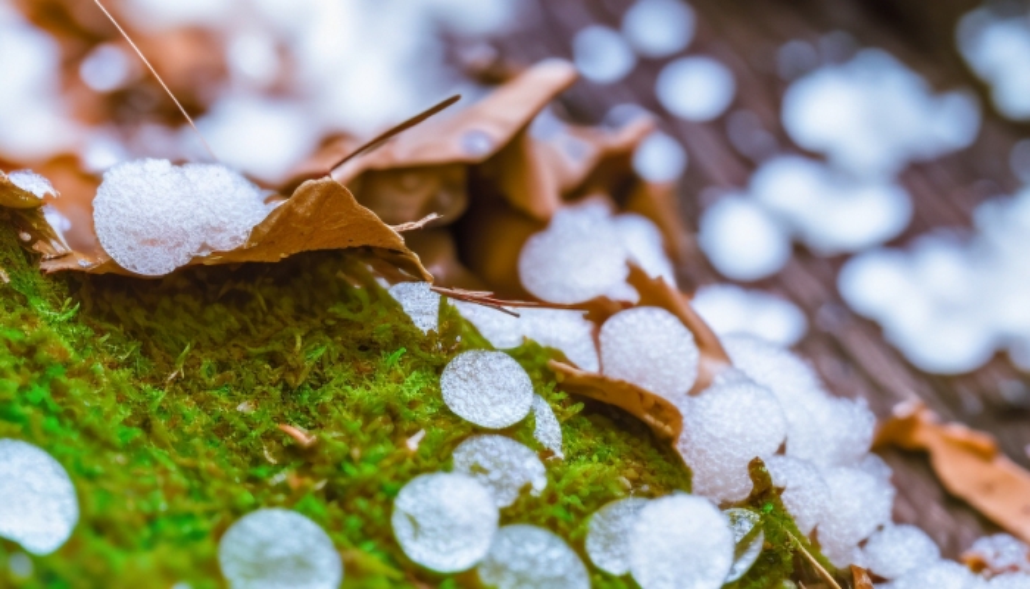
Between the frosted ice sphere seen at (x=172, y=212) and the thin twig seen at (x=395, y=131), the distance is 3.5 centimetres.
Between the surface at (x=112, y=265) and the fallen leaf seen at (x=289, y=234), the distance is 2.5 centimetres.
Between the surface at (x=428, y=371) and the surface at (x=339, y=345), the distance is 1.3 centimetres.
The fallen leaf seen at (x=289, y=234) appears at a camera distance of 14.6 centimetres.
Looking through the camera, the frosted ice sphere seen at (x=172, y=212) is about 15.0 centimetres away.
